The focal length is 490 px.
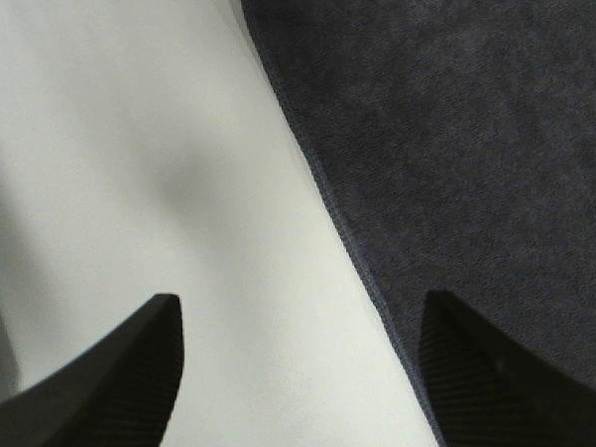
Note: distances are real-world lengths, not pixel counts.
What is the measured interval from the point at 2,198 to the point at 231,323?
0.129 metres

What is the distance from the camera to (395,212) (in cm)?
26.4

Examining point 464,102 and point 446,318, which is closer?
point 446,318

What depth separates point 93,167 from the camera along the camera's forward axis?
24.1 cm

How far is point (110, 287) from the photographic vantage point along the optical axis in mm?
255

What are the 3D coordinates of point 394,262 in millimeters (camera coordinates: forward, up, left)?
(270, -21, -53)

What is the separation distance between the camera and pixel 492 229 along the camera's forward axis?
272 mm

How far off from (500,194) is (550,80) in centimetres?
6.5

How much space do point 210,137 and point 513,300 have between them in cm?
19.2

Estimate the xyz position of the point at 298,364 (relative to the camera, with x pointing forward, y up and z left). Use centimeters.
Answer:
(27.7, -7.8, 0.0)

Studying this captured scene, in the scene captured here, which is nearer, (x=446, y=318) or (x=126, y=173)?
(x=446, y=318)

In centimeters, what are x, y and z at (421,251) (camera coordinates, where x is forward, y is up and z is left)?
(27.0, -1.5, -6.8)

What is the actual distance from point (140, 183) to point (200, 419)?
134mm

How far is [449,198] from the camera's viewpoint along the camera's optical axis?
0.871ft

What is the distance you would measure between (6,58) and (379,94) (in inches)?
7.02

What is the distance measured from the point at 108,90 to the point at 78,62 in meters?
0.018

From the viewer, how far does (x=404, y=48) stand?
0.805 ft

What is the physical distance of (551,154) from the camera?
0.875 ft

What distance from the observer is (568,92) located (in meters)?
0.260

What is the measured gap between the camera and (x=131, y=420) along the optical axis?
90mm

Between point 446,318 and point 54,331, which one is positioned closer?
point 446,318
